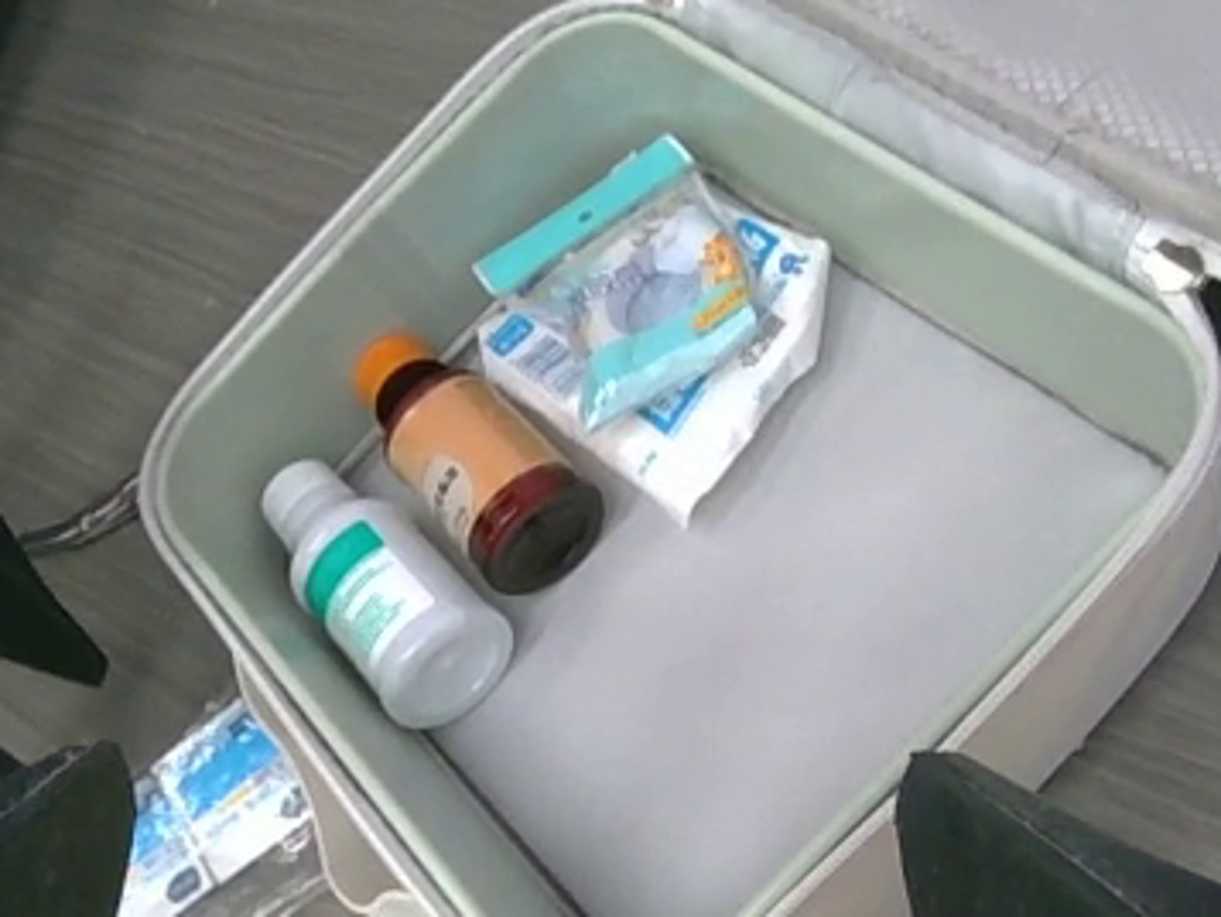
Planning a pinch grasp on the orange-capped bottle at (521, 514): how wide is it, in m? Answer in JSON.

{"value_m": 0.039}

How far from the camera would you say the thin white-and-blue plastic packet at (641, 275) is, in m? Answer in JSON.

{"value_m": 0.413}

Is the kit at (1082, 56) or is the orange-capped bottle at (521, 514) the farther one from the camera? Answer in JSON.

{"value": "orange-capped bottle"}

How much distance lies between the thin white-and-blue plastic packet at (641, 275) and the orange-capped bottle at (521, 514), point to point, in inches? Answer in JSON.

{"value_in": 3.3}

